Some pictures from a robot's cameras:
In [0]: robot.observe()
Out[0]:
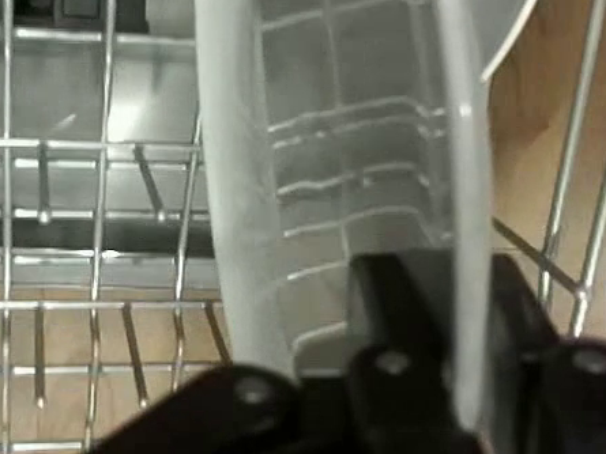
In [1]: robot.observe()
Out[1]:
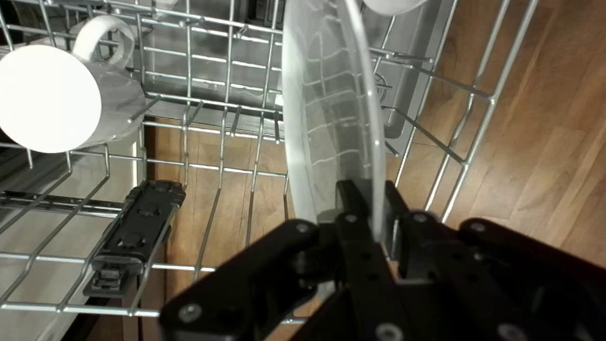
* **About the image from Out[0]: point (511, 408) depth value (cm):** 14
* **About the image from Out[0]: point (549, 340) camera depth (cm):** 14
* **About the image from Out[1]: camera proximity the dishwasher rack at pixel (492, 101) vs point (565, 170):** dishwasher rack at pixel (492, 101)
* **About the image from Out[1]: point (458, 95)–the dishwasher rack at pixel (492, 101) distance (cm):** 83
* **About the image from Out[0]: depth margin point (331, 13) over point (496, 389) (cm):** 6
